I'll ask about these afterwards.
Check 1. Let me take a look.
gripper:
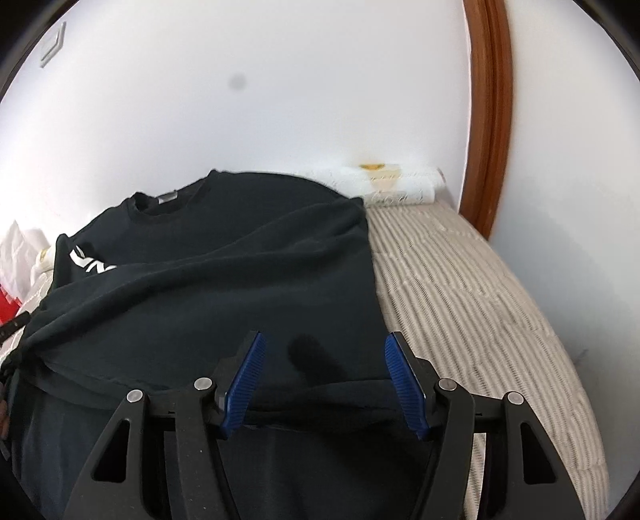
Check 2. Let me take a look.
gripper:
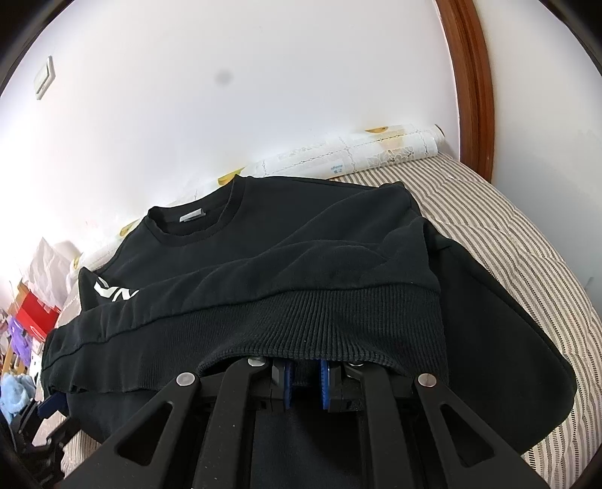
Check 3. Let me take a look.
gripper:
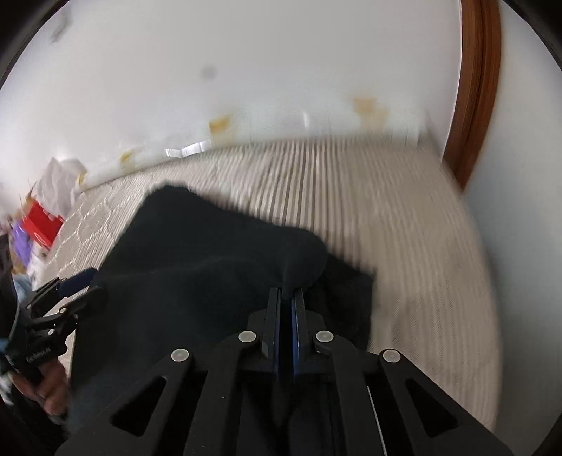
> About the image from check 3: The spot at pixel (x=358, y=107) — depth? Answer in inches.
It's about 12.2 inches away.
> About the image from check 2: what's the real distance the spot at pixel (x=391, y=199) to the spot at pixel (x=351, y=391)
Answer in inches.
I'd say 7.4 inches.
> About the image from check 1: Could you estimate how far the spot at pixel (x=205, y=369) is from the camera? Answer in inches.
Roughly 5.2 inches from the viewpoint.
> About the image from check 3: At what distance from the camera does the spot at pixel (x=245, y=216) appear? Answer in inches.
Somewhere near 9.5 inches.
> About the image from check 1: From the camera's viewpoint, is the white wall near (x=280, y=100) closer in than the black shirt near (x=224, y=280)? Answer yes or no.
no
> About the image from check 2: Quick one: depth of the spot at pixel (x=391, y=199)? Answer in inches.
I'd estimate 8.3 inches.
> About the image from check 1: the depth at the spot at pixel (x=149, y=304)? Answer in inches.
The spot at pixel (x=149, y=304) sits about 6.4 inches away.
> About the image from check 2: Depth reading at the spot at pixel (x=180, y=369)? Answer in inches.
Depth: 5.0 inches.
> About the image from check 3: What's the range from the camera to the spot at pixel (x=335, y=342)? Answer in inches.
I'd say 2.9 inches.
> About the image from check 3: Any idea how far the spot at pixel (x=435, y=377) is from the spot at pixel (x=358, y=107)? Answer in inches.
About 15.6 inches.
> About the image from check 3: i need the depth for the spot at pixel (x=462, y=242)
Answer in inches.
It's about 7.6 inches away.
